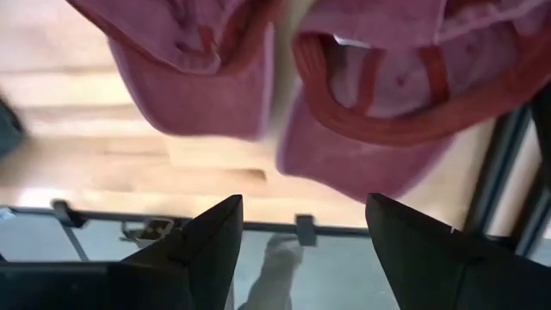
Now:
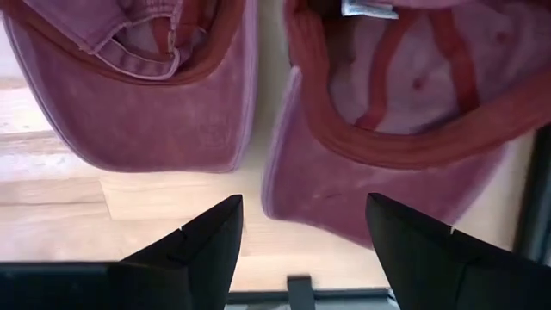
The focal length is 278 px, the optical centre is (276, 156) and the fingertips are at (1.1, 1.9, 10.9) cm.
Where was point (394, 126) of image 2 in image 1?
[380, 112]
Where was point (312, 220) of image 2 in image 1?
[315, 177]
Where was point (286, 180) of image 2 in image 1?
[295, 149]
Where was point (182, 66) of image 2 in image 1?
[220, 66]
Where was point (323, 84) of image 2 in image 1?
[323, 85]
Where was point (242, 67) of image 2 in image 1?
[263, 73]
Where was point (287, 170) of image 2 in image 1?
[295, 141]
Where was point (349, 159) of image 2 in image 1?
[343, 136]
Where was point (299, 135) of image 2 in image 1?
[304, 119]
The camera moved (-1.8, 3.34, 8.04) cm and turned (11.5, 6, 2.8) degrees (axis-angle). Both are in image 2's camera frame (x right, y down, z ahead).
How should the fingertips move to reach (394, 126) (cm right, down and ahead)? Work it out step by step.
Match in image 1: (380, 112)
Lens distortion: small
Corrected for the turn = (380, 112) rotated by (-11.5, -6, -2.8) degrees = (346, 165)
Disparity in x = 346 - 394 = -48 px
Pixels from centre = 346 - 276 = 70 px
Depth = (focal length · move right - pixels from centre · move ahead) / disparity = (278 · (-1.8) - 70 · 8.04) / (-48) = (-500.4 - 562.8) / (-48) = -1063.2 / (-48) = 22.2 cm
Right of the camera = (x - centre x) · depth / focal length = (394 - 276) · 22.2 / 278 = 9.4 cm
Down from the camera = (y - centre y) · depth / focal length = (126 - 156) · 22.2 / 278 = -2.4 cm
Offset = (right, down, depth) - fingertips = (9.4, -2.4, 22.2) - (1.1, 1.9, 10.9) = (8.3, -4.3, 11.3) cm
Between the fingers? no
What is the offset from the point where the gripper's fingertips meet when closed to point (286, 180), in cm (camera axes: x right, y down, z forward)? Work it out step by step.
Match in image 1: (295, 149)
Lens distortion: small
Corrected for the turn = (295, 149) rotated by (-11.5, -6, -2.8) degrees = (267, 205)
Disparity in y = 205 - 180 = 25 px
Pixels from centre = 205 - 156 = 49 px
Depth = (focal length · move down - pixels from centre · move ahead) / disparity = (278 · 3.34 - 49 · 8.04) / 25 = (928.52 - 393.96) / 25 = 534.56 / 25 = 21.4 cm
Right of the camera = (x - centre x) · depth / focal length = (286 - 276) · 21.4 / 278 = 0.8 cm
Down from the camera = (y - centre y) · depth / focal length = (180 - 156) · 21.4 / 278 = 1.8 cm
Offset = (right, down, depth) - fingertips = (0.8, 1.8, 21.4) - (1.1, 1.9, 10.9) = (-0.3, -0.1, 10.5) cm
Between the fingers? no
